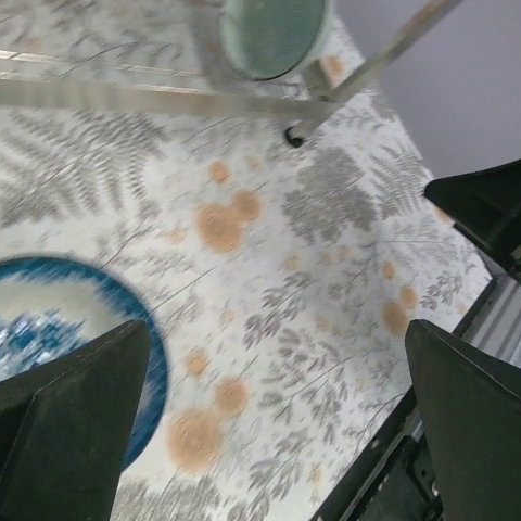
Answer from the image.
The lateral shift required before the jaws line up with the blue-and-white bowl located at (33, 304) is 14 cm left.
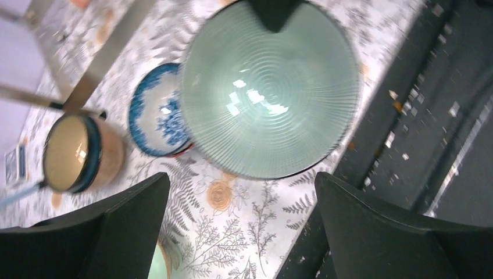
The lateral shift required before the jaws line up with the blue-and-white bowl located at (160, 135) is 12 cm left.
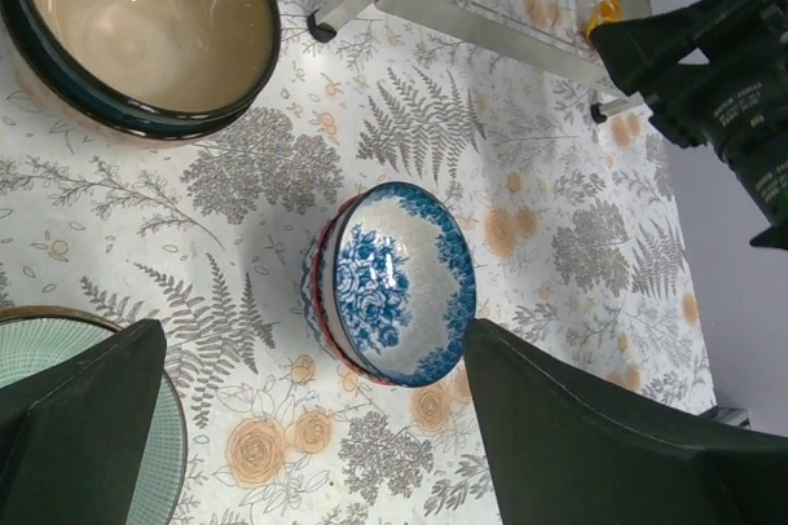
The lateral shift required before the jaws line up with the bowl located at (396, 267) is 5 cm right.
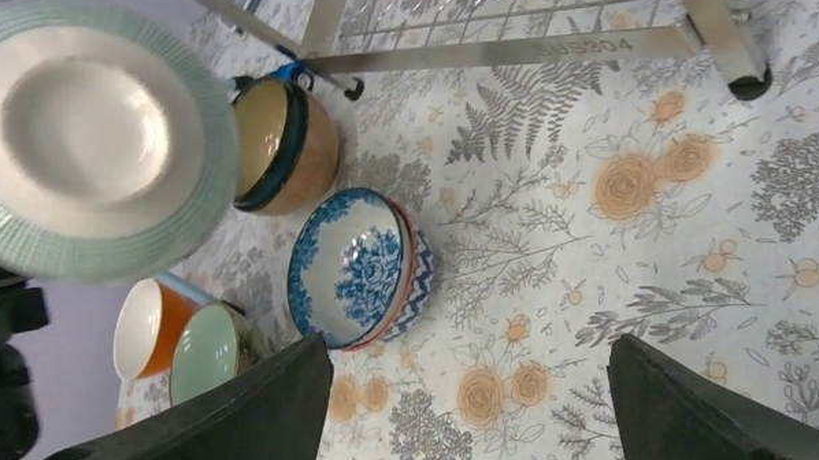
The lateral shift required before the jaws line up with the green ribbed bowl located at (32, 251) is 15 cm left.
